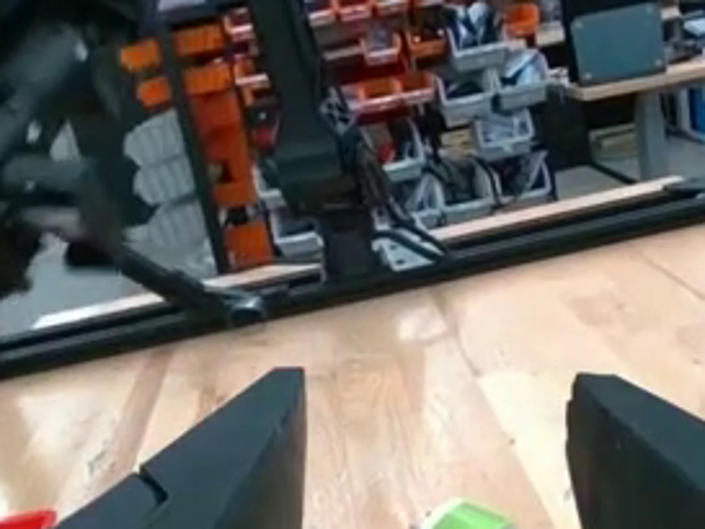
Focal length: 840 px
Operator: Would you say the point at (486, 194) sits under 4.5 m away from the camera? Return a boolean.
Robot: true
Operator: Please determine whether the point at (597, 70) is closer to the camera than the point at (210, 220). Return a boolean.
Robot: true
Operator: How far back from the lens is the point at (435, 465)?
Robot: ~0.46 m
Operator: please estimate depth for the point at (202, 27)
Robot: ~2.57 m
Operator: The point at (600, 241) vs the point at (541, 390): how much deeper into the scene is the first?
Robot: ~0.23 m
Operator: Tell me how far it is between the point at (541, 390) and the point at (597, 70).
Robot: ~1.91 m
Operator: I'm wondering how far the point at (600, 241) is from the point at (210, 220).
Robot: ~2.11 m
